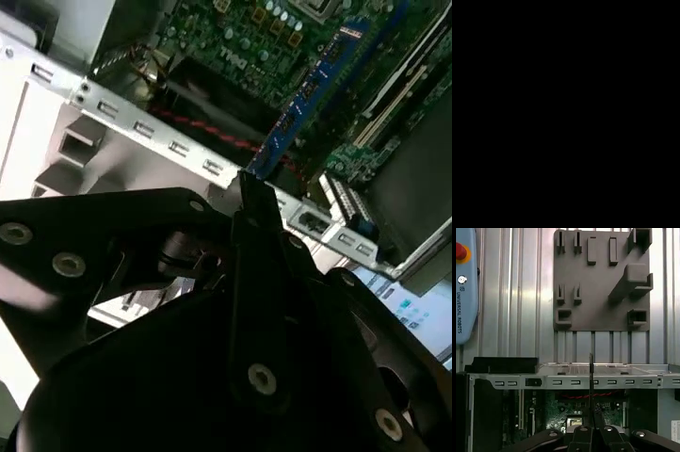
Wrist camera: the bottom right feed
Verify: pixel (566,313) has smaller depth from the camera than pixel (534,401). Nope.
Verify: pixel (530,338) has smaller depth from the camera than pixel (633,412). Nope.
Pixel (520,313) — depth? 0.401 m.
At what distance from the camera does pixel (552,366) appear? 0.371 m.
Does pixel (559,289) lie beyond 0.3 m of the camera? Yep.
